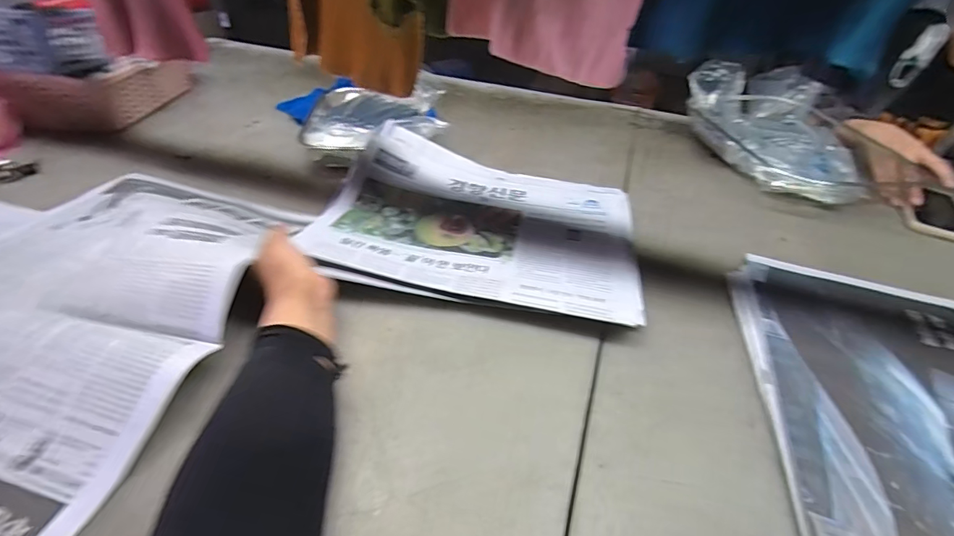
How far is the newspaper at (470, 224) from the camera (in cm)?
60.3
